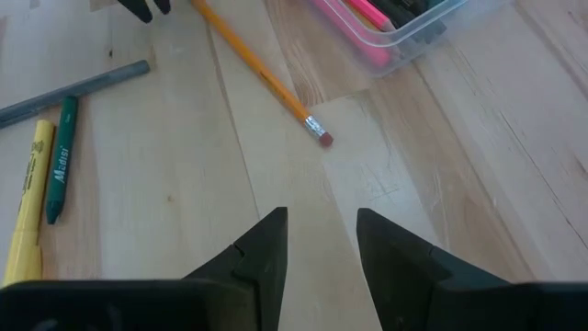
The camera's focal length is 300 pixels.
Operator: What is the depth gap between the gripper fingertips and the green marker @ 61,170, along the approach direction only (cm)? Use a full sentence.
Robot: The approach depth from the fingertips to the green marker @ 61,170 is about 8.0 cm.
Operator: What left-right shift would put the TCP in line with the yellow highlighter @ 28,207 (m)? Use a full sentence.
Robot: Lining my fingers up with the yellow highlighter @ 28,207 takes a sideways move of 0.172 m left.
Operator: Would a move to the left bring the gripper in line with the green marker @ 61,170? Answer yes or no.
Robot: Yes.
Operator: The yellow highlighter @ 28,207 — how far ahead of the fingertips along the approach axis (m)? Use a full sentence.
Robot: The yellow highlighter @ 28,207 lies ahead of the gripper tips, along the gripper axis, by 0.062 m.
